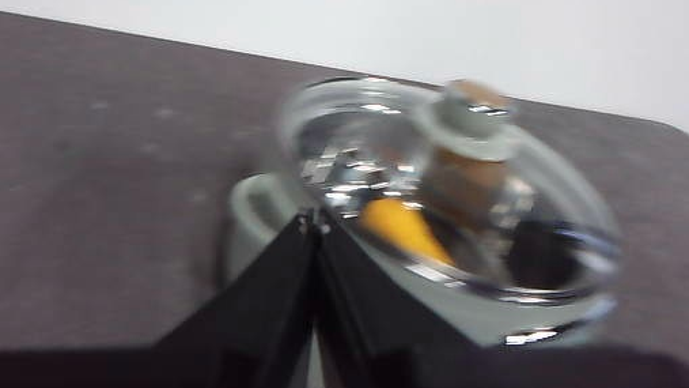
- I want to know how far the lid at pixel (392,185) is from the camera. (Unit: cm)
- Roughly 50.5 cm from the viewpoint.
